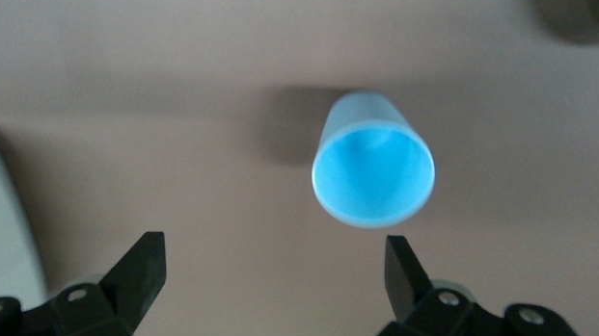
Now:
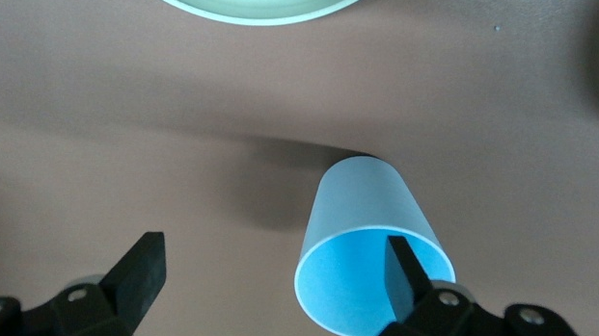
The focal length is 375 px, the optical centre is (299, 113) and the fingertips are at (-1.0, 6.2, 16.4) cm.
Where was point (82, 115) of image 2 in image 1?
[132, 85]
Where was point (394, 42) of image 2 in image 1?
out of view
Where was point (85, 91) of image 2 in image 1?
[134, 65]
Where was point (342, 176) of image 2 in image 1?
[344, 104]
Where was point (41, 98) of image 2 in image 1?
[101, 75]
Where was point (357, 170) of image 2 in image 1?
[355, 99]
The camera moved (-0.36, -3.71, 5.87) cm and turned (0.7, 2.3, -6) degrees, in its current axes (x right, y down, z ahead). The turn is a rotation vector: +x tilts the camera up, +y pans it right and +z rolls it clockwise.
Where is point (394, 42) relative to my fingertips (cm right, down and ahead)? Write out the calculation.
Same point in image 1: out of view, so can't triangulate
Estimated depth ≈ 21.5 cm
Right of the camera = (x - centre x) × depth / focal length = (394 - 299) × 21.5 / 375 = 5.4 cm
Down from the camera = (y - centre y) × depth / focal length = (42 - 113) × 21.5 / 375 = -4.1 cm
Offset = (right, down, depth) - fingertips = (5.4, -4.1, 21.5) - (-1.0, 6.2, 16.4) = (6.4, -10.3, 5.1) cm
Would closing now pinch that exact spot? no
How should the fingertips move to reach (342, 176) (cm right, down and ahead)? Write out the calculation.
Same point in image 1: (344, 104)
Lens distortion: small
With the camera's turn undone = (344, 104) rotated by (-0.7, -2.3, 6) degrees = (329, 113)
Shift in y = 113 - 176 = -63 px
Pixels from centre = 113 - 113 = 0 px
Depth = (focal length × move down - pixels from centre × move ahead) / shift = (375 × (-3.71) - 0 × 5.87) / (-63) = (-1391.25 - 0) / (-63) = -1391.25 / (-63) = 22.1 cm
Right of the camera = (x - centre x) × depth / focal length = (342 - 299) × 22.1 / 375 = 2.5 cm
Down from the camera = (y - centre y) × depth / focal length = (176 - 113) × 22.1 / 375 = 3.7 cm
Offset = (right, down, depth) - fingertips = (2.5, 3.7, 22.1) - (-1.0, 6.2, 16.4) = (3.5, -2.5, 5.7) cm
Would closing now pinch that exact spot? no
